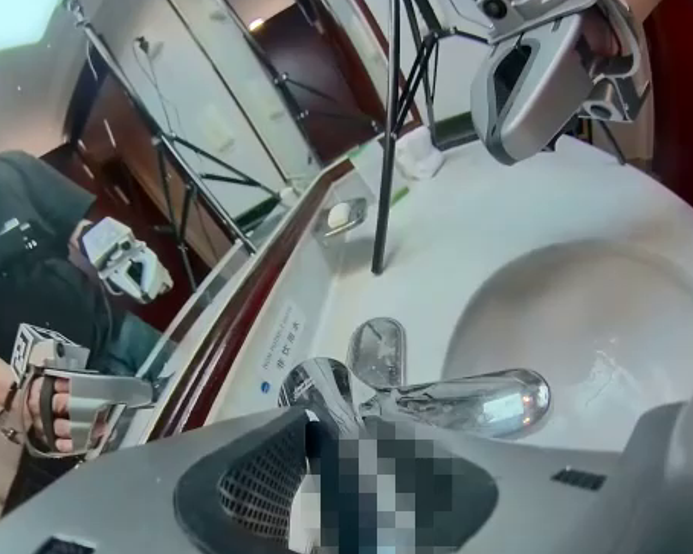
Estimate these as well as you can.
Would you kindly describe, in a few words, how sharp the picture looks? Somewhat soft, with a pixelated patch
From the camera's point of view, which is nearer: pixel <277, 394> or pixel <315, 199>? pixel <277, 394>
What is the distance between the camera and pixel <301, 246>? 315 millimetres
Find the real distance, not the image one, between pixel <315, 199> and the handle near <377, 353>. 283 millimetres
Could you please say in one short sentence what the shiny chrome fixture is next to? The shiny chrome fixture is next to the white sink basin.
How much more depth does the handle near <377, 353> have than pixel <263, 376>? 37 millimetres
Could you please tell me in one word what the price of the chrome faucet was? Unknown
